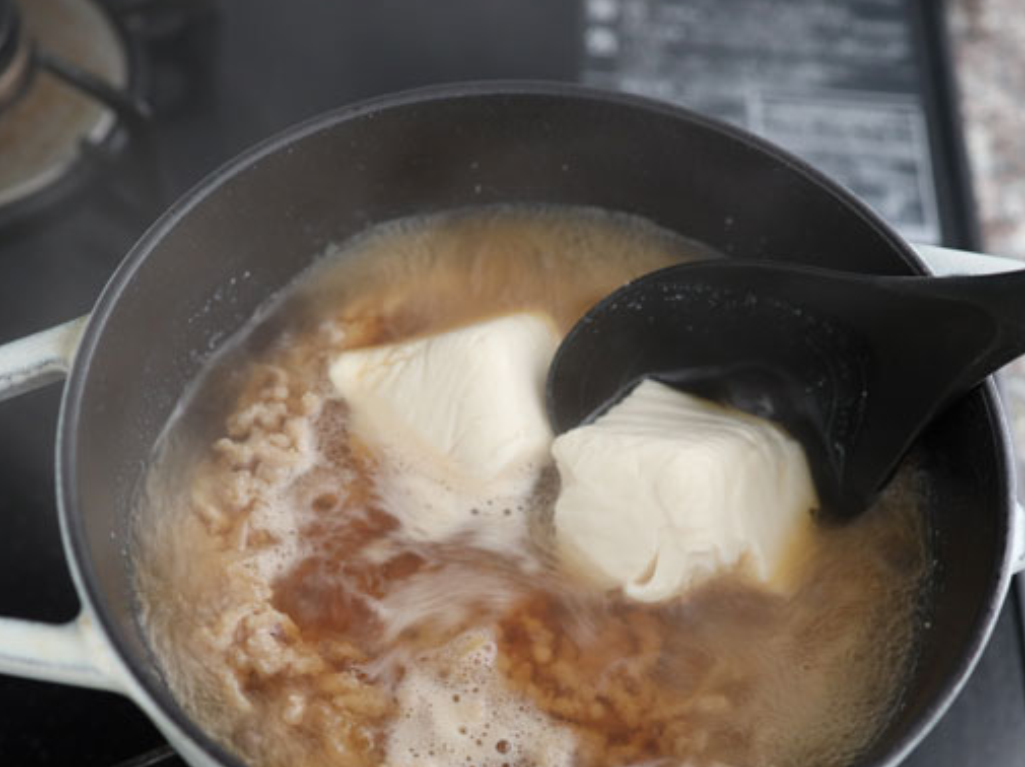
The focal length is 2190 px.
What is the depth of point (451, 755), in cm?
44.7
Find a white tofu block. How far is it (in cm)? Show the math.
Location: (680, 496)
Edges: (561, 487), (814, 506)
Size in the image = sqrt((814 - 561)^2 + (506 - 487)^2) = 254 px
True size: about 5.4 cm
Distance = focal length * true size / size in the image = 2190 * 5.4 / 254 = 46.6 cm
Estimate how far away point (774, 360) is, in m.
0.471
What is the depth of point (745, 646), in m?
0.468
